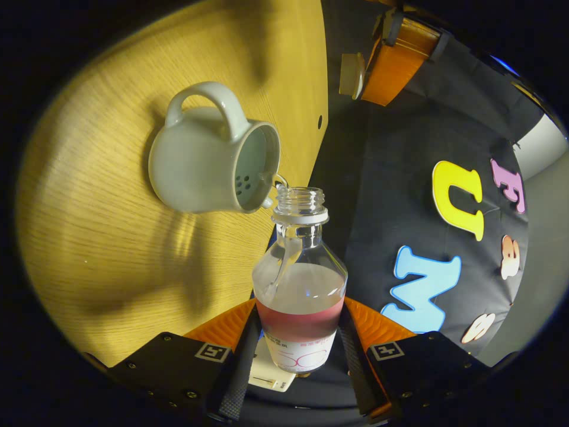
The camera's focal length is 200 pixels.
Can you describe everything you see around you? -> Your gripper is holding a clear, uncapped bottle with a pink band, next to a pale, lidless teapot on a light wooden surface. To the right, colourful letters including a yellow U, a blue M and a pink F lie against a black covering. An orange-brown object is near the top.
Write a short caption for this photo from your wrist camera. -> A gripper holds an open clear bottle beside a pale teapot on a wooden surface.
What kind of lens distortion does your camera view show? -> Strong fisheye distortion with dark corners
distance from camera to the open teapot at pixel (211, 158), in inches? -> 2.4
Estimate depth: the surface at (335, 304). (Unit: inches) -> 3.9
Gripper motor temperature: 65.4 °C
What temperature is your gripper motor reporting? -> My gripper motor is reporting 65.4 °C.
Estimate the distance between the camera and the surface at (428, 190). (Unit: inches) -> 20.5
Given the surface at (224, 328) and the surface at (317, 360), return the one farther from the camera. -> surface at (317, 360)
